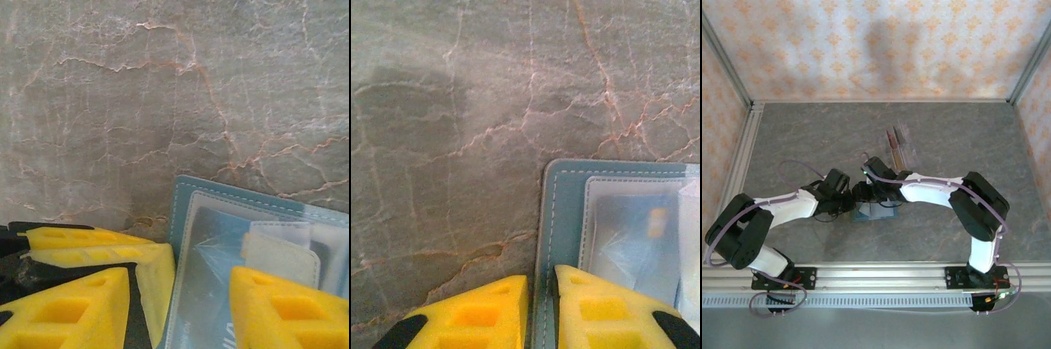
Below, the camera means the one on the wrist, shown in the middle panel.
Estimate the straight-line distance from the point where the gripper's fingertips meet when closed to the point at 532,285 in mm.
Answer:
4

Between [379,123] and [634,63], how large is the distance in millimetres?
80

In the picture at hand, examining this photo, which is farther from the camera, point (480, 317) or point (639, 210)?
point (639, 210)

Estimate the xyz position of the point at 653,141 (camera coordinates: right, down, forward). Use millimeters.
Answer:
(47, -12, 104)

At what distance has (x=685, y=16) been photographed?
3.91 inches

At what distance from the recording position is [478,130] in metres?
0.080

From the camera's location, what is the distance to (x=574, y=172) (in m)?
0.093

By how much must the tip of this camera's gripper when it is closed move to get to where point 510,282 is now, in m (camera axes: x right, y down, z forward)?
(-0.009, -0.004, -0.013)

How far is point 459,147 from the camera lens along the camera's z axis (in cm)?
7.9

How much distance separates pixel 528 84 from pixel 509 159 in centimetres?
2.2

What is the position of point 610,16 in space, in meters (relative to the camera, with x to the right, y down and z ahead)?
(0.027, -0.050, 0.089)

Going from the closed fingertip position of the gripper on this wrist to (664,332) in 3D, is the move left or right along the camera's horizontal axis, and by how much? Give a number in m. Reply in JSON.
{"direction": "right", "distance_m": 0.023}

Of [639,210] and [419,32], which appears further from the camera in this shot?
[639,210]

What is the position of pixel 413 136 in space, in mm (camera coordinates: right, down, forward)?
(-29, -10, 74)

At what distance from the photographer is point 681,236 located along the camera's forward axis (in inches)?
4.42

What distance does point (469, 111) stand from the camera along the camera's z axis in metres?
0.078

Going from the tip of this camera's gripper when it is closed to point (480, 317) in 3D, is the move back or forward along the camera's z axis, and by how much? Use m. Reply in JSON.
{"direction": "back", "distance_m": 0.020}

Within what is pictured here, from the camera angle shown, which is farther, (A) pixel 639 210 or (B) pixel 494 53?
(A) pixel 639 210

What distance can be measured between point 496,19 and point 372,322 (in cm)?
8.9

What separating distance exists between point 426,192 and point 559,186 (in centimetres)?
4.0

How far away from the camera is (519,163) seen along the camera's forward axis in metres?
0.086

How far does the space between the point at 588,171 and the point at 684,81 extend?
5.2 cm

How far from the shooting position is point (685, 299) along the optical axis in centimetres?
11.7

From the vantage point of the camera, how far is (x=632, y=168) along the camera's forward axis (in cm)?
10.1
